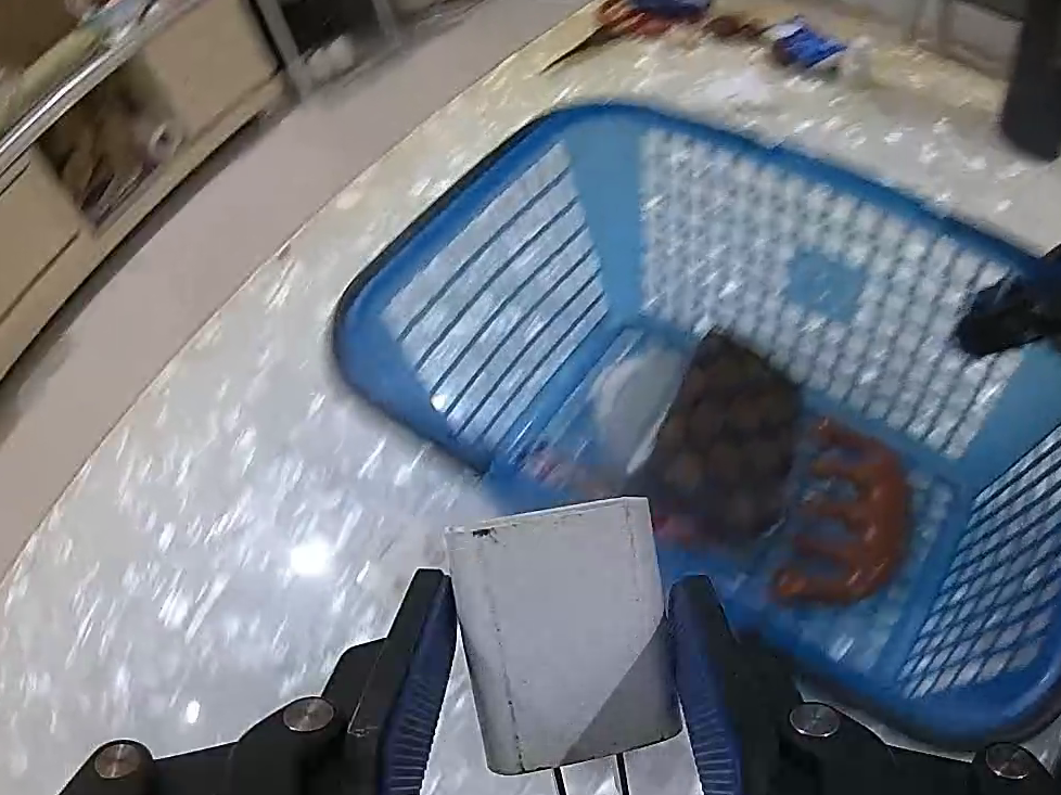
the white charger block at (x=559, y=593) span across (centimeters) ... 3.2
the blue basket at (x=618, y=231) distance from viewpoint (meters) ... 0.337
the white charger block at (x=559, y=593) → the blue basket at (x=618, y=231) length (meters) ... 0.267
